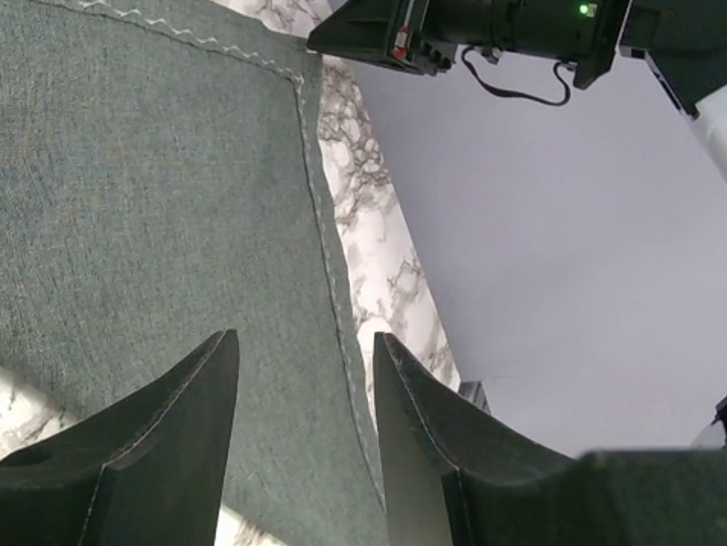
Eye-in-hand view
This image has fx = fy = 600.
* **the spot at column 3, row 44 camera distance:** 24.8 centimeters
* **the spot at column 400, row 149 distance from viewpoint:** 62.8 centimeters
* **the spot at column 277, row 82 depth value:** 44.4 centimeters
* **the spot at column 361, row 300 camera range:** 52.3 centimeters
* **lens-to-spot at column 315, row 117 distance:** 49.1 centimeters
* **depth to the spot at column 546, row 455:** 7.4 centimeters
